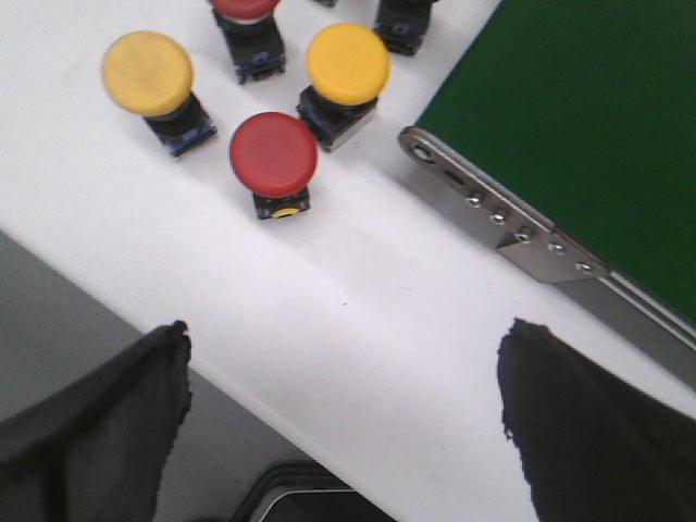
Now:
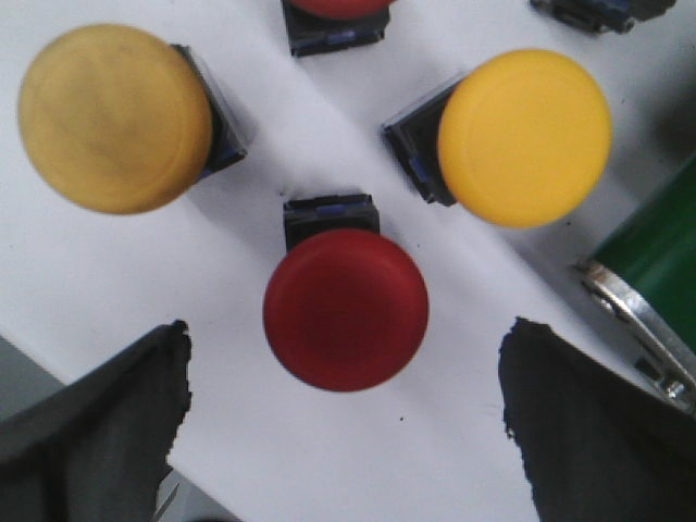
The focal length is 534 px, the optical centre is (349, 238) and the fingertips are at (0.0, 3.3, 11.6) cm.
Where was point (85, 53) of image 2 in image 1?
[132, 41]
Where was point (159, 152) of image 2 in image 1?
[169, 80]
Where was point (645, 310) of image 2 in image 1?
[436, 141]
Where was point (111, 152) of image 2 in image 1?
[147, 81]
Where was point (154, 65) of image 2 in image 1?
[164, 43]
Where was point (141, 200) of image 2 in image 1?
[162, 103]
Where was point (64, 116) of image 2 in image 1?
[124, 68]
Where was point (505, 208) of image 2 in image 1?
[343, 91]
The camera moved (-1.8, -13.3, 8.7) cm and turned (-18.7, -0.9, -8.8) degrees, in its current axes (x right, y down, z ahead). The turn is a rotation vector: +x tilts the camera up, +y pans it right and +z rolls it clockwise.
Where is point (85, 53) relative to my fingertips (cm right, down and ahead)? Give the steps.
Same point in image 1: (132, 41)
Lens distortion: small
Corrected for the turn = (132, 41) rotated by (18.7, 0.9, 8.8) degrees = (150, -231)
Parallax in y = -231 - 53 = -284 px
Pixels from centre = -231 - 238 = -469 px
Depth = (focal length × move down - pixels from centre × move ahead) / parallax = (534 × (-13.3) - (-469) × 8.7) / (-284) = (-7102.2 - (-4080.3)) / (-284) = -3021.9 / (-284) = 10.6 cm
Right of the camera = (x - centre x) × depth / focal length = (85 - 349) × 10.6 / 534 = -5.2 cm
Down from the camera = (y - centre y) × depth / focal length = (53 - 238) × 10.6 / 534 = -3.7 cm
From the fingertips = (right, down, depth) - fingertips = (-5.2, -3.7, 10.6) - (0.0, 3.3, 11.6) = (-5.2, -7.0, -1.0) cm
Between the fingers? no
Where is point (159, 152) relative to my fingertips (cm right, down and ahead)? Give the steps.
Same point in image 1: (169, 80)
Lens distortion: small
Corrected for the turn = (169, 80) rotated by (18.7, 0.9, 8.8) degrees = (192, -169)
Parallax in y = -169 - 152 = -321 px
Pixels from centre = -169 - 238 = -407 px
Depth = (focal length × move down - pixels from centre × move ahead) / parallax = (534 × (-13.3) - (-407) × 8.7) / (-321) = (-7102.2 - (-3540.9)) / (-321) = -3561.3 / (-321) = 11.1 cm
Right of the camera = (x - centre x) × depth / focal length = (159 - 349) × 11.1 / 534 = -3.9 cm
Down from the camera = (y - centre y) × depth / focal length = (152 - 238) × 11.1 / 534 = -1.8 cm
From the fingertips = (right, down, depth) - fingertips = (-3.9, -1.8, 11.1) - (0.0, 3.3, 11.6) = (-3.9, -5.1, -0.5) cm
Between the fingers? no
